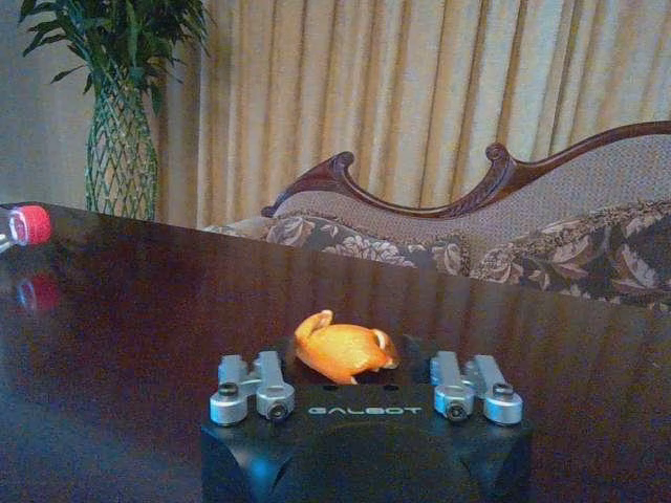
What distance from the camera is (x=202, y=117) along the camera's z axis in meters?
2.382

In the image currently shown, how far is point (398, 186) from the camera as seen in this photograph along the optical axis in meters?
2.121

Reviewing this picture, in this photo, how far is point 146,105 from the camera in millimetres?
2424

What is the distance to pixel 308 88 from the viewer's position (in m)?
2.173

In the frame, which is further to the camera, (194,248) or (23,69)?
(23,69)

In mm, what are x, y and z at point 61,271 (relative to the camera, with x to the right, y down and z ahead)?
(-221, 14, 332)

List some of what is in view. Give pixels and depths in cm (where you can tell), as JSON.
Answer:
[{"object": "orange scrap", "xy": [341, 351]}, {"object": "glossy counter", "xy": [148, 304], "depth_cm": 28.6}]

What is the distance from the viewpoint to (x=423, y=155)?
2.045 meters

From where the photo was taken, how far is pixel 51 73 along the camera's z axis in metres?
2.249

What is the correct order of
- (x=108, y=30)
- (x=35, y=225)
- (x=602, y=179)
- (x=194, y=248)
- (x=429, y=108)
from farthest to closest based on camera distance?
1. (x=429, y=108)
2. (x=108, y=30)
3. (x=602, y=179)
4. (x=194, y=248)
5. (x=35, y=225)

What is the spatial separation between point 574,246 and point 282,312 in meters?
1.161

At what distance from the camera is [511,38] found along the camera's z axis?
70.15 inches

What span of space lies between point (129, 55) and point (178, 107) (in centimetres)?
88.7

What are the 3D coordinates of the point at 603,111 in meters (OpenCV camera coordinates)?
(1.197, -0.631, 1.796)

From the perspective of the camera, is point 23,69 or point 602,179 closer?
point 602,179

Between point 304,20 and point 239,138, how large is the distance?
716mm

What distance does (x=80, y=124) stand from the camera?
8.185ft

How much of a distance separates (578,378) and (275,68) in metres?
2.305
